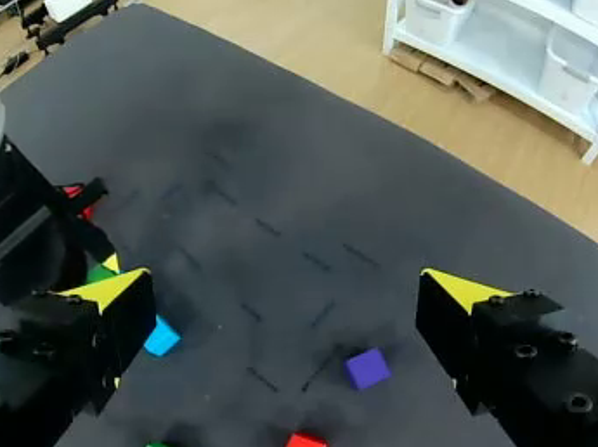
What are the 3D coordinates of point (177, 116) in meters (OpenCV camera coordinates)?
(-0.177, -0.149, 0.495)

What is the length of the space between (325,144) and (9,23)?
11.273 ft

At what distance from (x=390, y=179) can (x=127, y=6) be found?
2.366ft

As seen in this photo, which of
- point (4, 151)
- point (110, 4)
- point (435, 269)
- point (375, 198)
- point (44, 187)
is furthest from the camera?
point (110, 4)

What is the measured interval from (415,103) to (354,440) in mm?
1412

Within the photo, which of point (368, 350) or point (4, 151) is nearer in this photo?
point (4, 151)

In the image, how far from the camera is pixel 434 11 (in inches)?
49.38

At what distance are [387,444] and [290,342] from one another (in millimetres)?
141

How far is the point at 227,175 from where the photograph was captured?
442 millimetres

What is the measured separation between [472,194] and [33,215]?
0.43 meters

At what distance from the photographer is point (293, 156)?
45.0 cm

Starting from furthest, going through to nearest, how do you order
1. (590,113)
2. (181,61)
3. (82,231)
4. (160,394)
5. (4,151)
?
(590,113), (181,61), (160,394), (82,231), (4,151)

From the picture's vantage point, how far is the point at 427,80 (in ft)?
4.92

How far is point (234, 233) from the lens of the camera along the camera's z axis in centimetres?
40.6

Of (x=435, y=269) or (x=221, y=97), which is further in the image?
(x=221, y=97)

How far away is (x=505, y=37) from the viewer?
53.78 inches

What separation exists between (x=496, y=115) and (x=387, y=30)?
2.115 ft

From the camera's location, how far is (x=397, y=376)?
0.32 metres

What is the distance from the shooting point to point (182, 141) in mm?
471

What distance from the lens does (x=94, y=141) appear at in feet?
1.58

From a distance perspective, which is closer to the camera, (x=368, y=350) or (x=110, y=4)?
(x=368, y=350)

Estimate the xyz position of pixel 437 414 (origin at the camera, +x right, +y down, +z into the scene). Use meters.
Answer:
(0.129, 0.191, 0.301)

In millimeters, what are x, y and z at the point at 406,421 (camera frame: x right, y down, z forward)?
(98, 194, 302)
